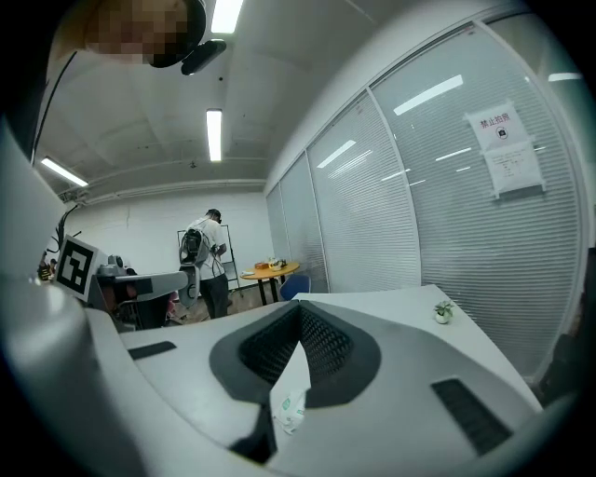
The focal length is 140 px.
**Question:** Give the depth of the person at (205, 257) relative to the camera. In m, please. A rough figure will do. Answer in JSON.
**Answer:** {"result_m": 1.5}

**Question:** the camera and point (320, 159) more than 1 metre apart? Answer in JSON.
**Answer:** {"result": true}

**Question:** Is it point (297, 231) or point (380, 265) that's closer to the camera? Answer in JSON.
**Answer:** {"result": "point (380, 265)"}

**Question:** How far back is point (180, 154) relative to point (210, 253), as seen by the camera, in m? A rough figure will do. Answer in JSON.
**Answer:** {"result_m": 1.3}

**Question:** How far does point (312, 199) lie from the point of view of this shot, in m? A rough figure will do. Answer in JSON.
**Answer:** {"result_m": 2.0}

